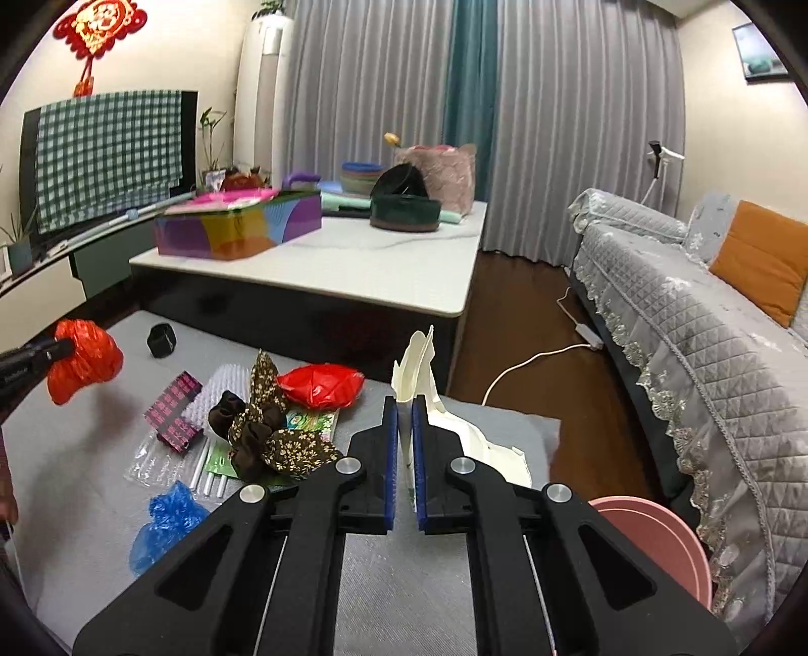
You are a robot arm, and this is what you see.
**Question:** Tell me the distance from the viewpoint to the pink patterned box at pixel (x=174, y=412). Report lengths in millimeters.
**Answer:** About 231 mm

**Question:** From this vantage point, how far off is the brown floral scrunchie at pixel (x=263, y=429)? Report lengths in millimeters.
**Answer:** About 217 mm

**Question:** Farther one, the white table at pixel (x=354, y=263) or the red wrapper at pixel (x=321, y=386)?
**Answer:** The white table

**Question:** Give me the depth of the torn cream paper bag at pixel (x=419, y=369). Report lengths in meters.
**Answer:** About 0.137 m

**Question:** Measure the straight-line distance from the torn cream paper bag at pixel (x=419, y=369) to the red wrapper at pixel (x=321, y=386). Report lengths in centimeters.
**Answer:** About 16.8 cm

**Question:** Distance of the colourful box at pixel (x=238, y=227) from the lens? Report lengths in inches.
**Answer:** About 14.3 in

